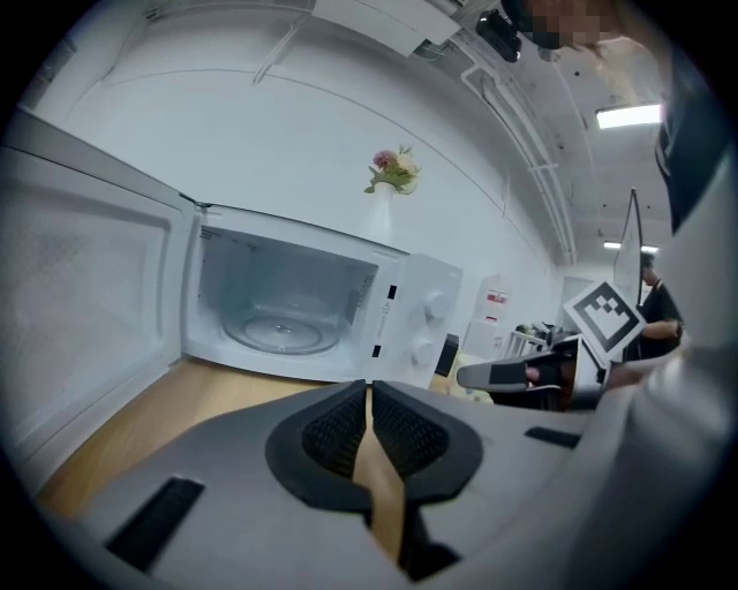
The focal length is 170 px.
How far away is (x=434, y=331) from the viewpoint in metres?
0.276

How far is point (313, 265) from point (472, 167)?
1.934 m

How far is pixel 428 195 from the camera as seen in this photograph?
3.922 feet

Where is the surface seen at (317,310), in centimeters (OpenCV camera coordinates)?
(-14.7, 4.8, 50.9)

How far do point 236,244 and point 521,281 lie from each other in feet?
10.449

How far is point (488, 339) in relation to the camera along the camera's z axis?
154.5 centimetres

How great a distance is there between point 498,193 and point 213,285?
2585 millimetres

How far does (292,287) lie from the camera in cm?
48.4

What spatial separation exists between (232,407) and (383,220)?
48.2cm

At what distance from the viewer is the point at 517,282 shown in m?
2.048

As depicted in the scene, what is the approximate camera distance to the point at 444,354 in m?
0.430

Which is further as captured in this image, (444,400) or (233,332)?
(233,332)

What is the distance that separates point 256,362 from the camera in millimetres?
238

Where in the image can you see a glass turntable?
(280, 334)

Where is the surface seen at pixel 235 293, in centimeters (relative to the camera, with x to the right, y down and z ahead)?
(-34.2, -0.3, 39.2)

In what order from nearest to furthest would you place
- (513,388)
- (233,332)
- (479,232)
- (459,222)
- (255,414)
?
(255,414) < (513,388) < (233,332) < (459,222) < (479,232)

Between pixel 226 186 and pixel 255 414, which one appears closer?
pixel 255 414

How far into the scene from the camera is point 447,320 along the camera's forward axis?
283 mm
